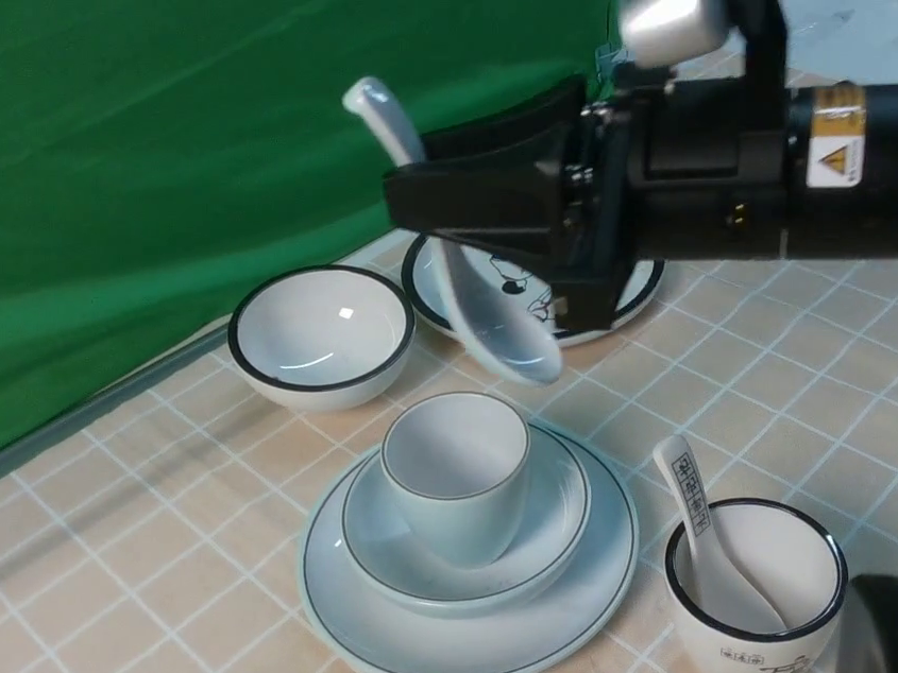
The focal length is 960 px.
[INFO] the black-rimmed bowl/the cup closer to camera: cup
[INFO] estimated width of the black-rimmed bowl (inches): 4.4
